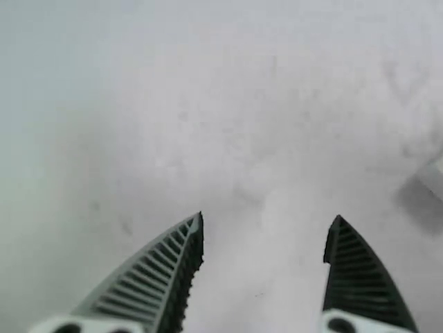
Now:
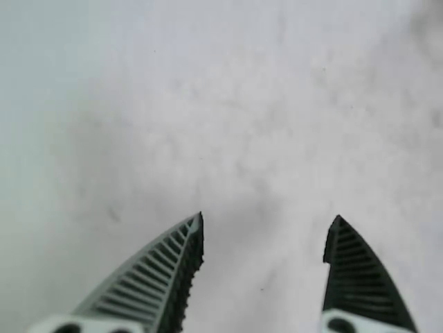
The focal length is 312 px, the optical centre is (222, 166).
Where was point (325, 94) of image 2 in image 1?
[313, 123]
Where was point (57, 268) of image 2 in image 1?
[74, 276]
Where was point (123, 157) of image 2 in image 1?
[134, 176]
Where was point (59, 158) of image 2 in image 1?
[76, 176]
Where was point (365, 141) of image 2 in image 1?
[347, 165]
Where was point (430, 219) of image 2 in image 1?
[403, 234]
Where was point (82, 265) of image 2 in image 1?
[96, 273]
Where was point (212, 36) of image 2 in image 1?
[214, 69]
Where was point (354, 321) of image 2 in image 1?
on the gripper
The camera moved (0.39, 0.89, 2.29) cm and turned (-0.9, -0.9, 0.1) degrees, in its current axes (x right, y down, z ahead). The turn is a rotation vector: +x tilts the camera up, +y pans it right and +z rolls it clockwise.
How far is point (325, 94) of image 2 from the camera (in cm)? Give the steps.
In image 1: (313, 123)
Lens distortion: small
With the camera's turn undone = (313, 123) rotated by (0.9, 0.9, -0.1) degrees = (318, 118)
Parallax in y = 118 − 94 = 24 px
Pixels from centre = 118 − 166 = -48 px
Depth = (focal length × move down − pixels from centre × move ahead) / parallax = (312 × 0.89 − (-48) × 2.29) / 24 = (277.68 − (-109.92)) / 24 = 387.6 / 24 = 16.2 cm
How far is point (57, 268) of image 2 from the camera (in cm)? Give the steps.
In image 1: (74, 276)
Lens distortion: small
With the camera's turn undone = (74, 276) rotated by (0.9, 0.9, -0.1) degrees = (81, 270)
Parallax in x = 81 − 57 = 24 px
Pixels from centre = 81 − 222 = -141 px
Depth = (focal length × move right − pixels from centre × move ahead) / parallax = (312 × 0.39 − (-141) × 2.29) / 24 = (121.68 − (-322.89)) / 24 = 444.57 / 24 = 18.5 cm
